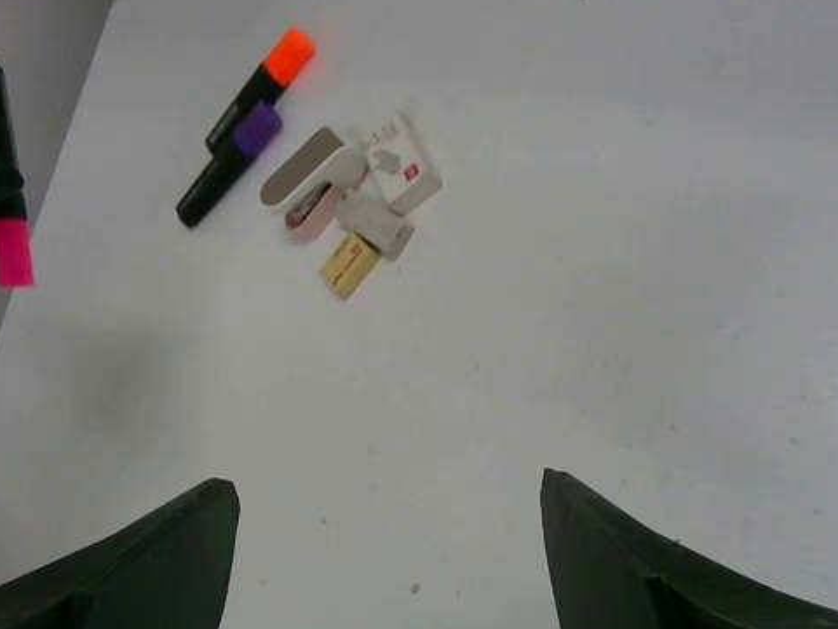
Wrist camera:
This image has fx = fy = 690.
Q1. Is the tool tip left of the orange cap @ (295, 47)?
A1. No

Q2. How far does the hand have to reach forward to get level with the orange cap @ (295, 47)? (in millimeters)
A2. 395 mm

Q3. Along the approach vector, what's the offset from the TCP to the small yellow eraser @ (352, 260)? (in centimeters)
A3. 23.5 cm

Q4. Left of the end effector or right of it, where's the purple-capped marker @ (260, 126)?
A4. Left

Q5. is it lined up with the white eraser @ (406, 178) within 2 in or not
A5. No

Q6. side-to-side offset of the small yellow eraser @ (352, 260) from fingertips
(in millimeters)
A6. 28 mm to the left

